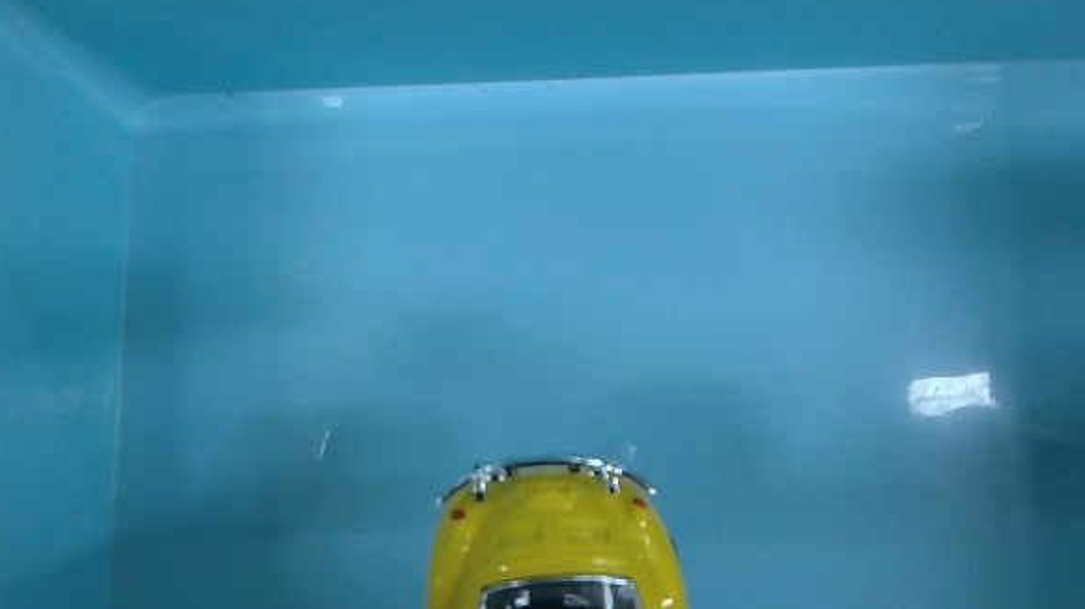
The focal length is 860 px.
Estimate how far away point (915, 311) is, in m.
0.247
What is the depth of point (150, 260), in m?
0.267
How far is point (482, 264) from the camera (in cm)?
25.9
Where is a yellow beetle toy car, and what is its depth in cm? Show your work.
Position in the image: (555, 580)
Endpoints: (430, 575), (680, 575)
Span in pixels = 680 - 430 = 250 px
Physical span ~ 4.2 cm
Distance = focal length * physical span / span in pixels = 860 * 4.2 / 250 = 14.4 cm
